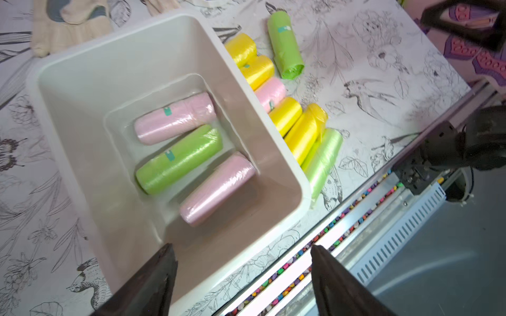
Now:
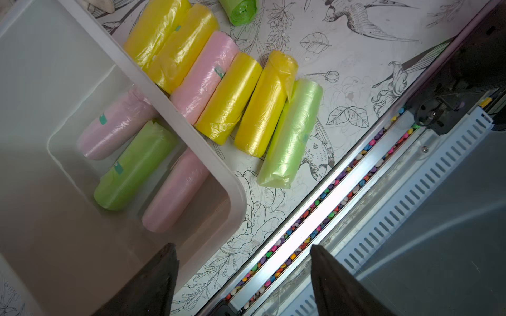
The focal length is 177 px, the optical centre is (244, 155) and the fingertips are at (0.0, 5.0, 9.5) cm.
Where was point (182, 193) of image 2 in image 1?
[223, 192]
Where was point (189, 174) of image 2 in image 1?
[232, 177]
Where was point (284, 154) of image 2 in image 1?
[312, 179]
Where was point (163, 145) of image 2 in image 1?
[214, 147]
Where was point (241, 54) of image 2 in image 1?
[288, 98]
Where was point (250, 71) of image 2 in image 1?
[295, 111]
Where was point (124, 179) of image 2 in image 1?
[171, 166]
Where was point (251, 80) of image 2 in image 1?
[294, 118]
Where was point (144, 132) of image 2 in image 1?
[200, 132]
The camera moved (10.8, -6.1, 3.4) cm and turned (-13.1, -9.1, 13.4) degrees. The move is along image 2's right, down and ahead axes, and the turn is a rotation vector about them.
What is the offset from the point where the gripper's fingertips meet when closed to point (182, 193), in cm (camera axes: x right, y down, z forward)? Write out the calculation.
Match in image 1: (223, 192)
Lens distortion: small
With the camera's turn undone = (223, 192) rotated by (13.1, 9.1, -13.4) degrees = (255, 152)
Parallax in x = 255 − 182 = 73 px
Pixels from centre = 255 − 244 = 11 px
Depth = (focal length × move right − pixels from centre × move ahead) ÷ parallax = (177 × 10.8 − 11 × 3.4) ÷ 73 = (1911.6 − 37.4) ÷ 73 = 1874.2 ÷ 73 = 25.7 cm
Right of the camera ≈ -8.9 cm
Down from the camera ≈ 5.2 cm
From the fingertips = (right, down, depth) − fingertips = (-8.9, 5.2, 25.7) − (0.0, 5.0, 9.5) = (-8.9, 0.2, 16.2) cm
Is that point where the fingertips would close? no
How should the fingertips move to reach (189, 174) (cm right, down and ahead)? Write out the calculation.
Match in image 1: (232, 177)
Lens distortion: small
With the camera's turn undone = (232, 177) rotated by (13.1, 9.1, -13.4) degrees = (261, 136)
Parallax in x = 261 − 189 = 72 px
Pixels from centre = 261 − 244 = 17 px
Depth = (focal length × move right − pixels from centre × move ahead) ÷ parallax = (177 × 10.8 − 17 × 3.4) ÷ 72 = (1911.6 − 57.8) ÷ 72 = 1853.8 ÷ 72 = 25.7 cm
Right of the camera ≈ -8.0 cm
Down from the camera ≈ 2.6 cm
From the fingertips = (right, down, depth) − fingertips = (-8.0, 2.6, 25.7) − (0.0, 5.0, 9.5) = (-8.0, -2.4, 16.2) cm
Is that point where the fingertips would close? no
